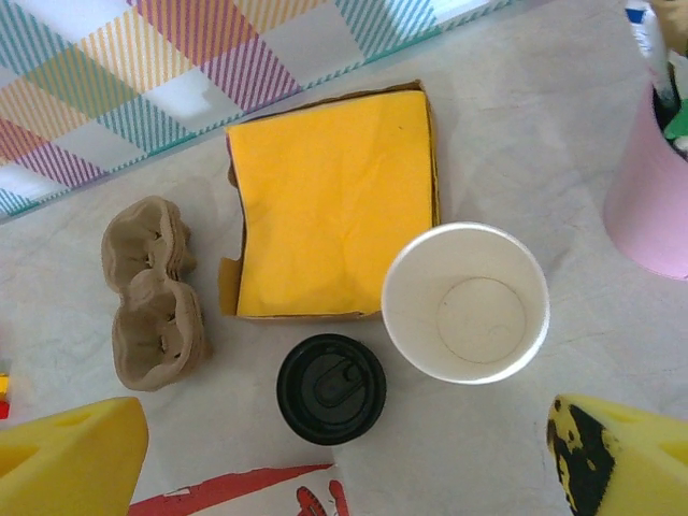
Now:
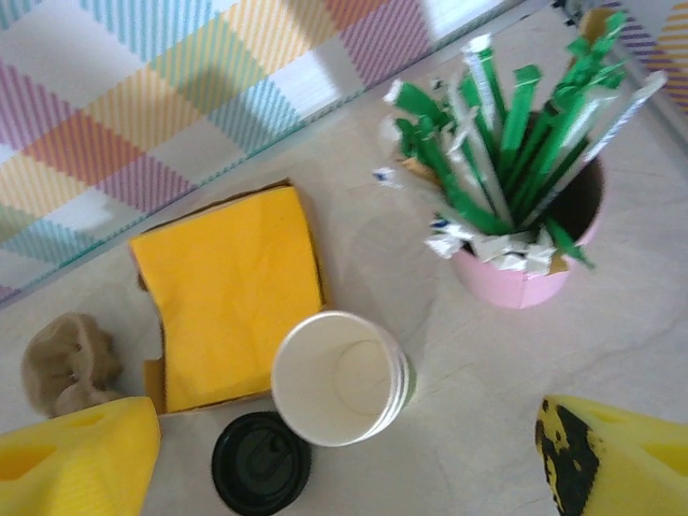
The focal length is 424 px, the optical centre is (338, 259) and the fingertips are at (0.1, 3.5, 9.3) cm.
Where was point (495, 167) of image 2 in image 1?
out of view
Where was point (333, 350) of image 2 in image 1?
[445, 280]
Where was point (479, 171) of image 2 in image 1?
out of view
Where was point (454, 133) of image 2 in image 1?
out of view
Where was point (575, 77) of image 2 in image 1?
out of view
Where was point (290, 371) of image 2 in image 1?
[400, 289]
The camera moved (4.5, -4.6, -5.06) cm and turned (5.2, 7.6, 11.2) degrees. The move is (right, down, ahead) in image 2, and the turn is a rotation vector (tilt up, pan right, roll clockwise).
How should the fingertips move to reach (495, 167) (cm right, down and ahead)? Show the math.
In image 1: out of view, so can't triangulate
Estimated depth ≈ 29.1 cm
Right of the camera = (x - centre x) · depth / focal length = (495 - 338) · 29.1 / 424 = 10.8 cm
Down from the camera = (y - centre y) · depth / focal length = (167 - 259) · 29.1 / 424 = -6.3 cm
Offset = (right, down, depth) - fingertips = (10.8, -6.3, 29.1) - (0.1, 3.5, 9.3) = (10.7, -9.8, 19.8) cm
If I closed now, would that point be between the fingertips? no
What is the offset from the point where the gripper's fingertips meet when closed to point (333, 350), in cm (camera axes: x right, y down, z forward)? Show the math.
In image 1: (445, 280)
Lens distortion: small
Without the rotation = (445, 280) rotated by (-5.2, -7.6, -11.2) degrees = (393, 302)
Disparity in x = 393 - 333 = 60 px
Pixels from centre = 393 - 338 = 55 px
Depth = (focal length · move right - pixels from centre · move ahead) / disparity = (424 · 4.5 - 55 · (-5.06)) / 60 = (1908 - (-278.3)) / 60 = 2186.3 / 60 = 36.4 cm
Right of the camera = (x - centre x) · depth / focal length = (333 - 338) · 36.4 / 424 = -0.4 cm
Down from the camera = (y - centre y) · depth / focal length = (350 - 259) · 36.4 / 424 = 7.8 cm
Offset = (right, down, depth) - fingertips = (-0.4, 7.8, 36.4) - (0.1, 3.5, 9.3) = (-0.5, 4.3, 27.1) cm
If I closed now, would that point be between the fingertips? no
